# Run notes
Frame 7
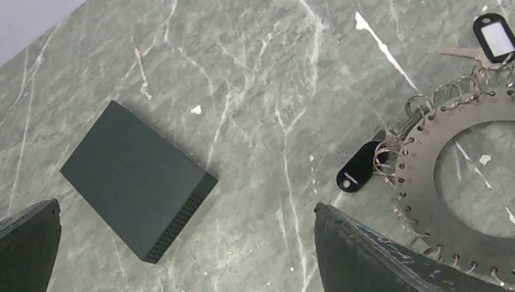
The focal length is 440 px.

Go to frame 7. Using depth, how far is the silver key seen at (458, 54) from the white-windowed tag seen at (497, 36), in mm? 29 mm
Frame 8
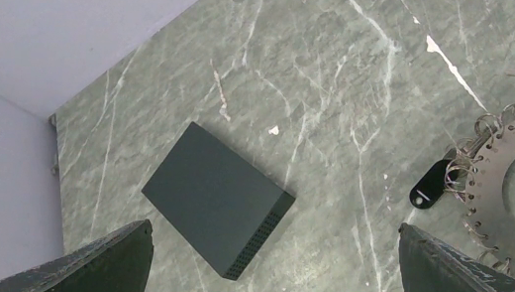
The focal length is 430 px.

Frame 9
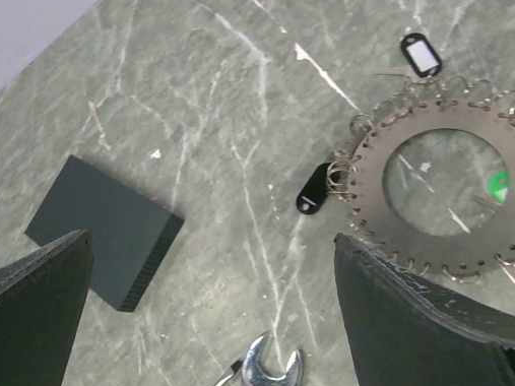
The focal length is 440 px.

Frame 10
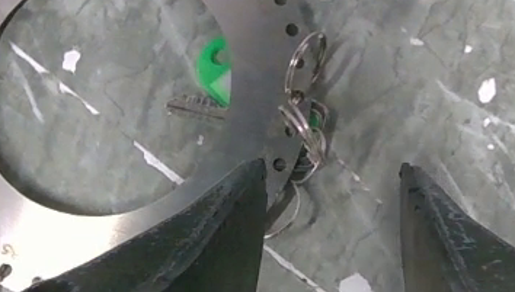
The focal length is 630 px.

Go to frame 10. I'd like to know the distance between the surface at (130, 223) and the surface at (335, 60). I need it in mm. 85 mm
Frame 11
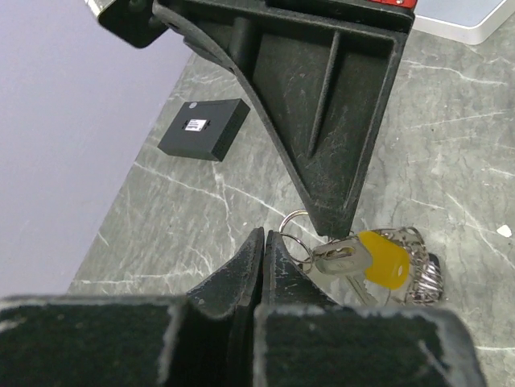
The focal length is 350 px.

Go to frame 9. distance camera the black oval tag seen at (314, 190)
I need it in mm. 374 mm
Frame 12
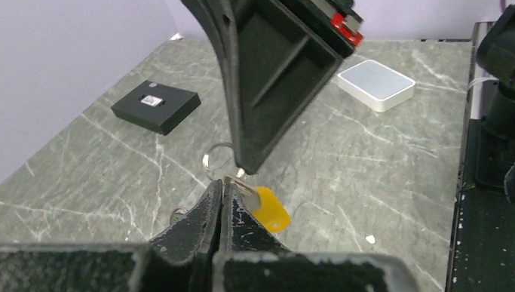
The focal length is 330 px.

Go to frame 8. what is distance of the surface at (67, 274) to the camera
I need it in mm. 97 mm
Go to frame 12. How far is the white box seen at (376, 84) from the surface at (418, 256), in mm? 278 mm
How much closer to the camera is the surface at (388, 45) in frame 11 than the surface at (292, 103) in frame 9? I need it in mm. 293 mm
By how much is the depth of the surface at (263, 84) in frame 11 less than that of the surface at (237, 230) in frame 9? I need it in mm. 249 mm
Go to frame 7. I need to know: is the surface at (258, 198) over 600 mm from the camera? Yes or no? no
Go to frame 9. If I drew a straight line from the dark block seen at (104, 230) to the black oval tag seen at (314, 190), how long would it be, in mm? 206 mm
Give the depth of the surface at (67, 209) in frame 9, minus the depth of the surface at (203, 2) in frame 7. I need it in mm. -67 mm
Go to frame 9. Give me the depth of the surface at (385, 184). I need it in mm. 359 mm
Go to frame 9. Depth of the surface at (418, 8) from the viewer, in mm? 396 mm
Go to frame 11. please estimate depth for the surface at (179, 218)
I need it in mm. 524 mm
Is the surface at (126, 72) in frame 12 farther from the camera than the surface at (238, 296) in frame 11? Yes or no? yes
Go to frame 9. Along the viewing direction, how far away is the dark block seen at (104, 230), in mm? 419 mm
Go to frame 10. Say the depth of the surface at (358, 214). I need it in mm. 202 mm
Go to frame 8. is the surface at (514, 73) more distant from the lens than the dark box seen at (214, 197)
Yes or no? no
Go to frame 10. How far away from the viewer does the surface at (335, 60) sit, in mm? 209 mm
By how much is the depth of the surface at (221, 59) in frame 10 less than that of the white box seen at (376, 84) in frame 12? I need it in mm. 300 mm
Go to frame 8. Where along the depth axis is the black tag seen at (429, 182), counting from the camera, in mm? 348 mm
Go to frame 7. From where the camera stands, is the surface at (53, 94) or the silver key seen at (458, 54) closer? the silver key seen at (458, 54)
